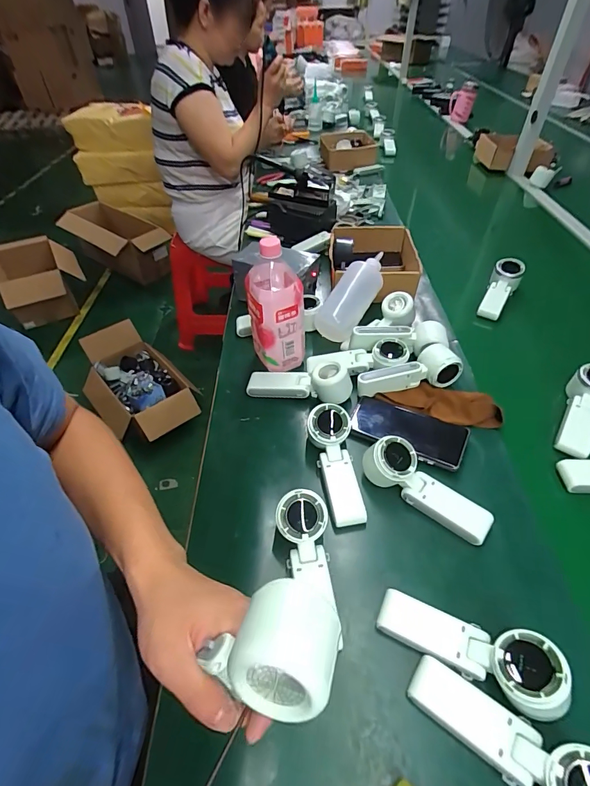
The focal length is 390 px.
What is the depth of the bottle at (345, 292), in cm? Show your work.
Endpoints: (380, 252), (325, 338)
Actual span ≈ 19.5 cm
Apparent span = √((380 − 325)² + (338 − 252)²) = 102 px
Depth = focal length × actual span ÷ apparent span = 390 × 19.5 ÷ 102 = 74.6 cm
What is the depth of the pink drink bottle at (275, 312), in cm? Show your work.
Endpoints: (272, 235), (277, 372)
Actual span ≈ 22.4 cm
Apparent span = √((277 − 272)² + (372 − 235)²) = 137 px
Depth = focal length × actual span ÷ apparent span = 390 × 22.4 ÷ 137 = 63.8 cm
